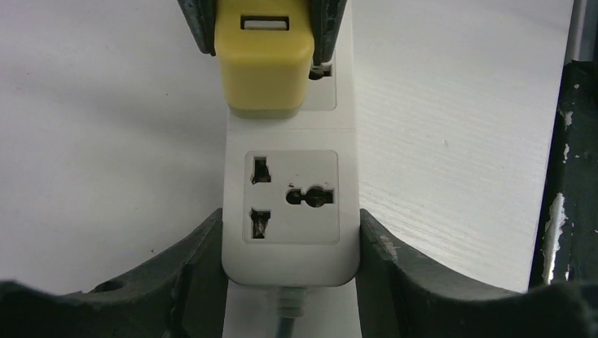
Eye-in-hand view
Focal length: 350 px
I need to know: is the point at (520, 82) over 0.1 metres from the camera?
yes
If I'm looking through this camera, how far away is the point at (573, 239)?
0.163 metres
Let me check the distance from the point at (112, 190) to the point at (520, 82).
0.207 metres
